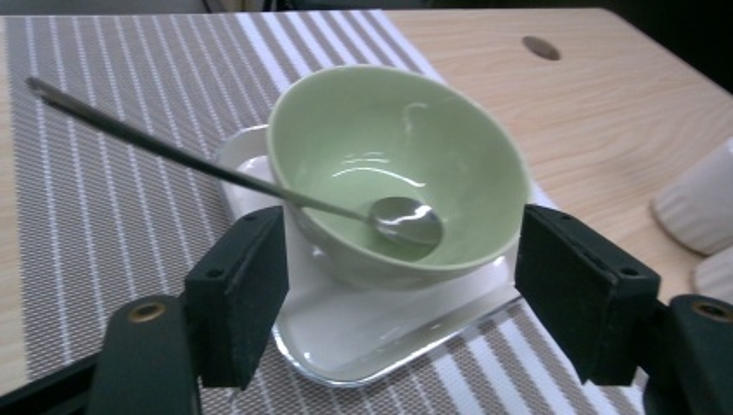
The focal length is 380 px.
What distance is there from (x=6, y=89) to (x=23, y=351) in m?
0.16

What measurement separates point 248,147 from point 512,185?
0.483 feet

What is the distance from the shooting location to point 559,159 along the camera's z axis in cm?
30.8

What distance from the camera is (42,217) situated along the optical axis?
0.18 m

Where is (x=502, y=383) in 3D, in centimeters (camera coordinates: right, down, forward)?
(6.7, 8.7, 18.4)

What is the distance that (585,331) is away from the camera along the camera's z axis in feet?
0.25

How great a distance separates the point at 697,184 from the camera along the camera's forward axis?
0.26m

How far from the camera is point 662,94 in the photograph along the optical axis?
17.34 inches

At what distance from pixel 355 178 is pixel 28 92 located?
0.20 m

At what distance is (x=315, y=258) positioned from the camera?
19.9cm

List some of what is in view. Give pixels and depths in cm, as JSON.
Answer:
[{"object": "metal spoon", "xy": [403, 222], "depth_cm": 20.8}, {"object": "white square saucer", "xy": [363, 344], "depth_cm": 17.8}, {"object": "pale green bowl", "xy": [398, 156], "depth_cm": 22.5}]

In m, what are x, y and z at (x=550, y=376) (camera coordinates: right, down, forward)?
(0.095, 0.087, 0.192)

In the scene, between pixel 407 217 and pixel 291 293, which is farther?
pixel 407 217

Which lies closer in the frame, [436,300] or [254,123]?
[436,300]

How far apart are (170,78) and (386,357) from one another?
0.743 feet

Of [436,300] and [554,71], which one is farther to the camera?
[554,71]

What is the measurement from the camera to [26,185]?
0.18 meters

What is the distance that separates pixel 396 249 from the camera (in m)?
0.20
